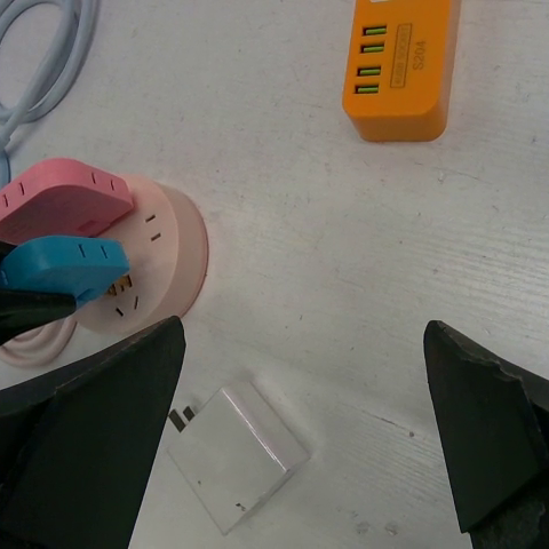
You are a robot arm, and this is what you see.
Operator: Someone who gets it wrong says the pink plug adapter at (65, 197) is on which side of the gripper in the camera view, right or left?
Robot: right
Operator: Which direction, right or left, is a sideways-moving arm going if it passes over the pink plug adapter before the orange power strip?
Robot: right
Operator: If the gripper needs to retreat from the orange power strip, does it go right or left from the camera's viewpoint?
Robot: left
Operator: If the items were listed from top to bottom as they appear in the image, would the orange power strip come before the pink plug adapter?
Robot: yes
Operator: If fog creeps into the image from the bottom edge, which of the orange power strip or the pink plug adapter is swallowed first?
Robot: the pink plug adapter
